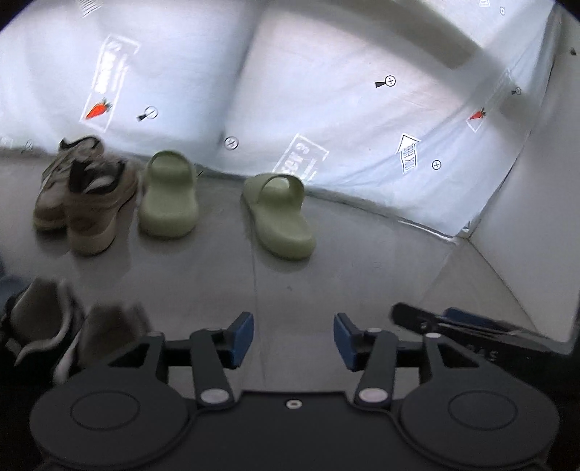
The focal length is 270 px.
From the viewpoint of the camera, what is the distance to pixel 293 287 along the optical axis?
1.293 ft

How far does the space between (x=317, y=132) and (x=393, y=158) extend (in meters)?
0.199

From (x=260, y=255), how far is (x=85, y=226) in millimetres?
268

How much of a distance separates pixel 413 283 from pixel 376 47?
0.506 m

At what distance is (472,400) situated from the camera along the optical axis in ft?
0.165

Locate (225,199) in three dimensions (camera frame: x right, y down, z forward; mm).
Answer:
(-137, -103, 519)

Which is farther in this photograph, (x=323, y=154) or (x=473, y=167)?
(x=473, y=167)

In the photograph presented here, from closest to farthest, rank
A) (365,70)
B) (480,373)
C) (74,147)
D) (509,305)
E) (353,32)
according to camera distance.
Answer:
(480,373)
(74,147)
(353,32)
(365,70)
(509,305)

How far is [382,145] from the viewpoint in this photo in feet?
1.863

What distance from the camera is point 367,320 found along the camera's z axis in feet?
1.282

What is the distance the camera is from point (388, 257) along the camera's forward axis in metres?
0.559

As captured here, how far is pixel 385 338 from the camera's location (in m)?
0.093

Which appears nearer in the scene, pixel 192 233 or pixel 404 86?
pixel 192 233

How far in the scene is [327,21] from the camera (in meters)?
0.382

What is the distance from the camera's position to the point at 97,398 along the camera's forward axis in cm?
4.9

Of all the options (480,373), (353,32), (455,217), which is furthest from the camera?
(455,217)

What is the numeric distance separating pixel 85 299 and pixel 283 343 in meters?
0.252

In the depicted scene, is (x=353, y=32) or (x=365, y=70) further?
(x=365, y=70)

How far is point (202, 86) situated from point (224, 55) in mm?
78

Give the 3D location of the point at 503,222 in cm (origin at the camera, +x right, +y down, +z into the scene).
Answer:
(71.6, -9.9, 71.5)

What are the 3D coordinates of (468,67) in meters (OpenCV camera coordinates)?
(0.432, -0.456, 0.443)

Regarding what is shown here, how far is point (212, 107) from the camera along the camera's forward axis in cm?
47.6

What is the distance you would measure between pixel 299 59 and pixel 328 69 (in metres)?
0.062
